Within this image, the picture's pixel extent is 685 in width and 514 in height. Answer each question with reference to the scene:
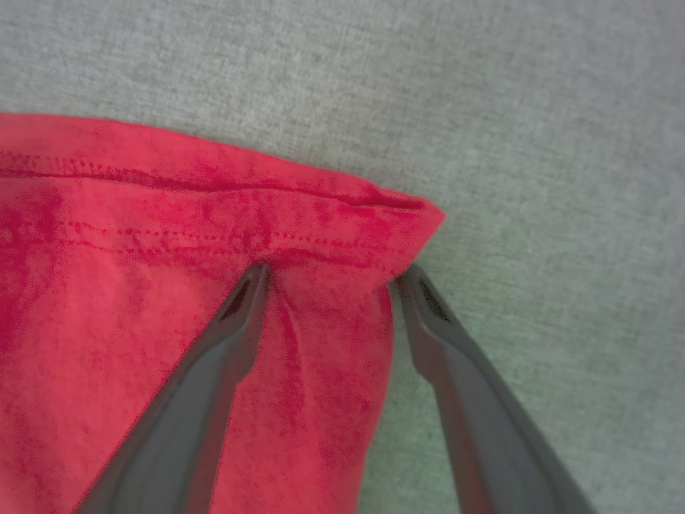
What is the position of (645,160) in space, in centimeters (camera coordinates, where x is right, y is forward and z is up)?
(9.1, 10.5, 2.9)

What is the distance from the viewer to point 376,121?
10.5 centimetres

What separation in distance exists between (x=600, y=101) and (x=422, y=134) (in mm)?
53

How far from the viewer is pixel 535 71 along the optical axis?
101 mm

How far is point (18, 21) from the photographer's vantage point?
0.091 metres

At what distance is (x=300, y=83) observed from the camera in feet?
0.336

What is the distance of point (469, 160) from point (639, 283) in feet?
0.218

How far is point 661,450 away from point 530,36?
13.5 centimetres

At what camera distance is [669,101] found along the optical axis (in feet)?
0.333

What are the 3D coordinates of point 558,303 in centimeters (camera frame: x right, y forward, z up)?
(6.8, 11.2, -1.5)

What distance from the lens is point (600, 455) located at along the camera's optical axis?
0.118 metres

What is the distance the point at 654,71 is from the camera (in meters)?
0.100

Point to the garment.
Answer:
(87, 286)

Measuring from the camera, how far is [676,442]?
0.376ft

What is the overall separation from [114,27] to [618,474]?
0.707ft
